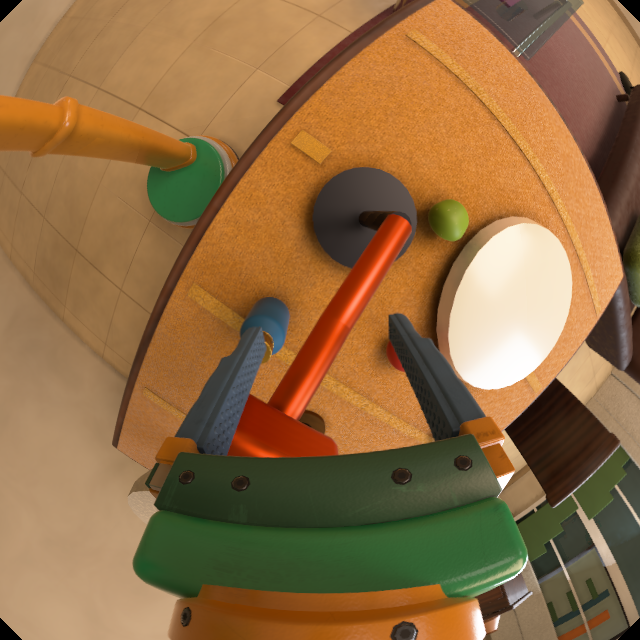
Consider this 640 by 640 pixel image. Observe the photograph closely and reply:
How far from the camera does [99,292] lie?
3.895 ft

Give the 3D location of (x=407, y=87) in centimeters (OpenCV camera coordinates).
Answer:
(14.8, -39.3, 30.5)

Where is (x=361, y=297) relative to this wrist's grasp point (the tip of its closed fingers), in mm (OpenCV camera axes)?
(29, -26, 38)

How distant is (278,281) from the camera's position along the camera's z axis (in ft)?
1.45

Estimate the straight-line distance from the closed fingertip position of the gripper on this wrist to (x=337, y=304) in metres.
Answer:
0.04

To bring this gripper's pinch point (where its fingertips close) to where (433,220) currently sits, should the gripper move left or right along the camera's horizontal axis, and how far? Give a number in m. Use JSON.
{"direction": "right", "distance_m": 0.173}

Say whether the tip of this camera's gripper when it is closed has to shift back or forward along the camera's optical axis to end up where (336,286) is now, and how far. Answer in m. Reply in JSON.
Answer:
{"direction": "forward", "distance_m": 0.280}

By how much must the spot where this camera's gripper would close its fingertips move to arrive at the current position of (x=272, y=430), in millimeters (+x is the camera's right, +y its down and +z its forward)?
(-33, 61, -16)

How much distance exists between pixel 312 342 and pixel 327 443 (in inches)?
2.99

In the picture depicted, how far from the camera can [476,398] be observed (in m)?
0.57

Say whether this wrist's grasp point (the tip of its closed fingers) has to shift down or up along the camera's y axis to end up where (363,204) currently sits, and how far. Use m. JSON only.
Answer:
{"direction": "up", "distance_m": 0.182}

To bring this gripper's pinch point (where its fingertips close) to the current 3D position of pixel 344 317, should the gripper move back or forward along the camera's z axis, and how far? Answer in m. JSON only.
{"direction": "forward", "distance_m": 0.034}

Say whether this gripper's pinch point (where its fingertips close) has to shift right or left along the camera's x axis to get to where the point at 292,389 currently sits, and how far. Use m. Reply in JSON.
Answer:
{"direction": "left", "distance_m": 0.023}

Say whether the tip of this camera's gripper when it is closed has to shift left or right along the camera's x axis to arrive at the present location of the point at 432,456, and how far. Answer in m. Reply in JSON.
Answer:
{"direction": "right", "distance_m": 0.023}

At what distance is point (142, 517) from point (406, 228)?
0.34 meters

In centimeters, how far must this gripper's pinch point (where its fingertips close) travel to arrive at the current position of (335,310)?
3.9

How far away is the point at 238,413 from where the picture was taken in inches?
4.29

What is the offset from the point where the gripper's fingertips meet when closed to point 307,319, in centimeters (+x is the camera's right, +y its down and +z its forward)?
(-2.6, -0.9, 30.3)

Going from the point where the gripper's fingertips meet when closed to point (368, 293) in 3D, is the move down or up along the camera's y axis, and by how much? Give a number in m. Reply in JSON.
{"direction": "up", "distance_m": 0.029}
